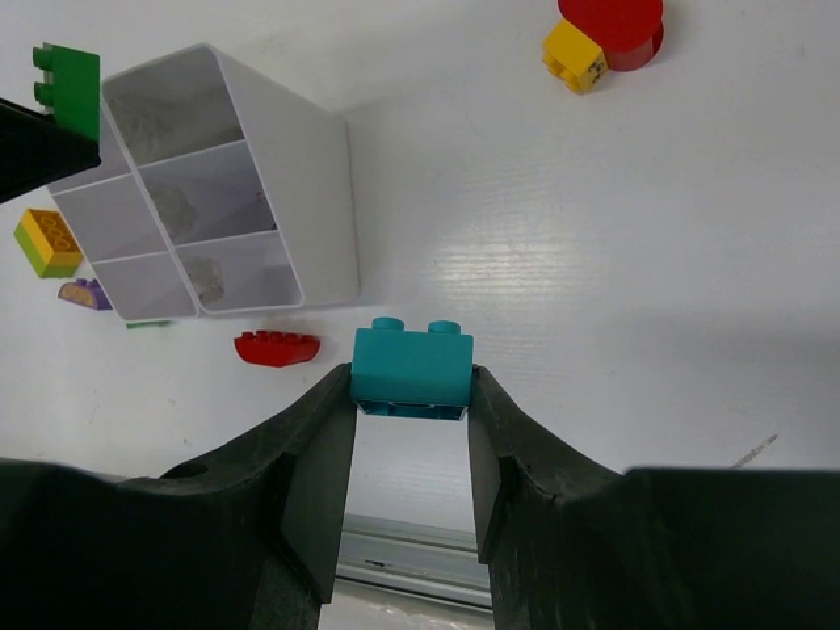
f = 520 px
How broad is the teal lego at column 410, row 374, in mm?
Something like 31 millimeters.
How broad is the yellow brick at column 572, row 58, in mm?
Something like 27 millimeters.
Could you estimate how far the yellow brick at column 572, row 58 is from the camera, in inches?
Depth: 11.6 inches.
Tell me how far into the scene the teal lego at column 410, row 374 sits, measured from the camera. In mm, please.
It's about 134 millimeters away.
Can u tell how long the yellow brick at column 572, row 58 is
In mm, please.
Somewhere around 40 millimeters.
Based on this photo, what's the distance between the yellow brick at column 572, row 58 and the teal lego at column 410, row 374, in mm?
Somewhere around 243 millimeters.
